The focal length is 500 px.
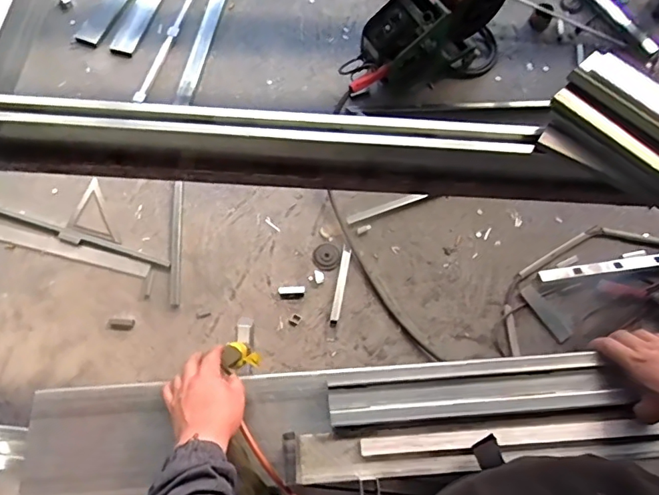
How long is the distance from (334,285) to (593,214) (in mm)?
864

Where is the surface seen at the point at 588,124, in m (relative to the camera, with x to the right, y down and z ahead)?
(0.457, -0.217, 0.885)

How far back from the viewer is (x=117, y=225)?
1703 mm

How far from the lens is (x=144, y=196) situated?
1744 millimetres

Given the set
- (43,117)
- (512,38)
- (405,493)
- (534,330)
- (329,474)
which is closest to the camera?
(329,474)

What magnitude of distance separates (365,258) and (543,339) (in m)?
0.599

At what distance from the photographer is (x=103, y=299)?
1622 millimetres

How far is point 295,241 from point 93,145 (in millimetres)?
797

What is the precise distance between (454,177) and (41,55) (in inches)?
66.86

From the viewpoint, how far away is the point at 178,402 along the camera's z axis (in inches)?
24.63

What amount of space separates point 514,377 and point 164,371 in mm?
1169

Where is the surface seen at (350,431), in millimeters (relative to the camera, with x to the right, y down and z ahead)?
(28, 243, 652)

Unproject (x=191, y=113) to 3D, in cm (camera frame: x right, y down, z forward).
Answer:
(-27.2, -26.5, 98.8)

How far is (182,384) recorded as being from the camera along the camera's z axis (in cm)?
66.1

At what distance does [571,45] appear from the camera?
2.113 m

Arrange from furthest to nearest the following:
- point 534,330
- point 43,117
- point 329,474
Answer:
point 534,330 → point 43,117 → point 329,474

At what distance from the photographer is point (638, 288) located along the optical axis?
1.508m

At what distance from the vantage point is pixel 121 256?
166.2 centimetres

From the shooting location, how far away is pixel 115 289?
163.0cm

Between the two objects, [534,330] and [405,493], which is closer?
[405,493]

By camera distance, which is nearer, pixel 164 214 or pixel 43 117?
pixel 43 117

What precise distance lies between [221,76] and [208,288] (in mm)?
807

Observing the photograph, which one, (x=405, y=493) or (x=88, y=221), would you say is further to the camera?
(x=88, y=221)
